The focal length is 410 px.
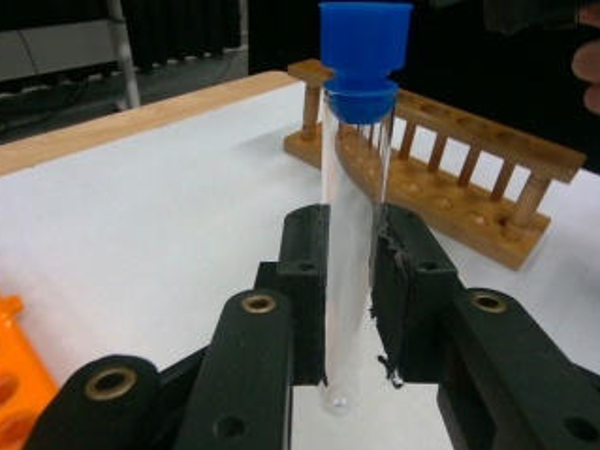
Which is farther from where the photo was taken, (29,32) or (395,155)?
(29,32)

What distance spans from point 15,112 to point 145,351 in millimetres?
1971

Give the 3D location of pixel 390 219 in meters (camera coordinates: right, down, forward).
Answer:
(0.021, -0.001, 0.093)

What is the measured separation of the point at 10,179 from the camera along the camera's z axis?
1.129ft

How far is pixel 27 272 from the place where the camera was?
10.54 inches

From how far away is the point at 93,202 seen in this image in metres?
0.329

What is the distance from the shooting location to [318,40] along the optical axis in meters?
1.265

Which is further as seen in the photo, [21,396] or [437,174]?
[437,174]

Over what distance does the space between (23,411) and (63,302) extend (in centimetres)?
11.0

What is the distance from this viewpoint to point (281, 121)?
46.5 cm

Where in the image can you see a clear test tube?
[354,234]

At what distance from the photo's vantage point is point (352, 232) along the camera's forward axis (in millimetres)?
79

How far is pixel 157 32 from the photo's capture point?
218.2cm

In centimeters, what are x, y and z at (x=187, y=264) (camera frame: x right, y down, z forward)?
(-7.7, 2.7, 28.2)

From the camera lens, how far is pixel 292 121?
0.467 meters

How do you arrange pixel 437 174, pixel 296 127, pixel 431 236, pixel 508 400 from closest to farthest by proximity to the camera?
pixel 508 400 < pixel 431 236 < pixel 437 174 < pixel 296 127

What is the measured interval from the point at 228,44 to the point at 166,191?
2.485m

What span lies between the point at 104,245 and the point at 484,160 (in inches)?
14.43
